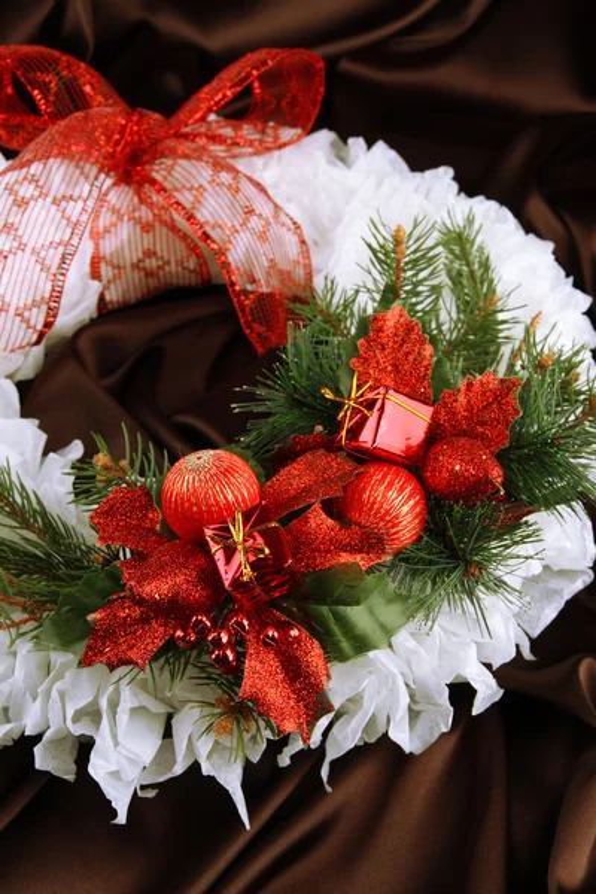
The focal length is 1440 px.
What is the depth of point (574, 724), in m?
0.523
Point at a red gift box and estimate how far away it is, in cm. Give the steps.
Position in the image: (252, 555)
Edges: (231, 519), (274, 598)
Apparent span = sqrt((274 - 231)^2 + (598 - 519)^2) = 90 px
True span: about 2.7 cm
Distance from the camera = focal length * true span / apparent span = 1440 * 2.7 / 90 = 43.2 cm
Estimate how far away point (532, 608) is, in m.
0.524
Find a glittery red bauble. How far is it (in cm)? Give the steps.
Position in the image: (206, 490)
Edges: (164, 516), (249, 467)
Apparent span = sqrt((249 - 164)^2 + (516 - 467)^2) = 98 px
True span: about 2.9 cm
Distance from the camera = focal length * true span / apparent span = 1440 * 2.9 / 98 = 42.6 cm
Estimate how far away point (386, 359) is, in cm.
46.5
